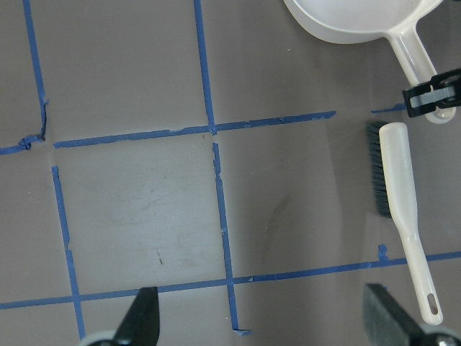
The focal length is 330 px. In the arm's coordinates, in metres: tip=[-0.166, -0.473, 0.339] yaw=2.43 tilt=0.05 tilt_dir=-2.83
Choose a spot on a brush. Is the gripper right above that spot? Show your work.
Brush: pixel (387, 138)
Where the gripper would land: (236, 196)
Gap right in the picture ≈ 0.201 m
Gap up in the picture ≈ 0.081 m
Picture right, in the arm's axes = (cos(yaw), sin(yaw)) = (cos(2.43), sin(2.43)) = (-0.757, 0.653)
Picture up, in the arm's axes = (-sin(yaw), cos(yaw)) = (-0.653, -0.757)
Move = gap right · picture right + gap up · picture up = 0.201 · (-0.757, 0.653) + 0.081 · (-0.653, -0.757) = (-0.205, 0.070) m
Goal = tip + move = (-0.166, -0.473) + (-0.205, 0.070) = (-0.371, -0.403) m
Distance to move = √((-0.205)² + 0.070²) = 0.217 m
Lined up (within 0.02 m)? 0.217 ≥ 0.02, so no
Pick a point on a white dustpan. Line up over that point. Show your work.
White dustpan: pixel (333, 21)
Where the gripper would land: (236, 196)
Gap right in the picture ≈ 0.145 m
Gap up in the picture ≈ 0.252 m
Picture right, in the arm's axes = (cos(yaw), sin(yaw)) = (cos(2.43), sin(2.43)) = (-0.757, 0.653)
Picture up, in the arm's axes = (-sin(yaw), cos(yaw)) = (-0.653, -0.757)
Move = gap right · picture right + gap up · picture up = 0.145 · (-0.757, 0.653) + 0.252 · (-0.653, -0.757) = (-0.274, -0.096) m
Goal = tip + move = (-0.166, -0.473) + (-0.274, -0.096) = (-0.440, -0.569) m
Distance to move = √((-0.274)² + (-0.096)²) = 0.290 m
Lined up before moving (within 0.02 m)? 0.290 ≥ 0.02, so no
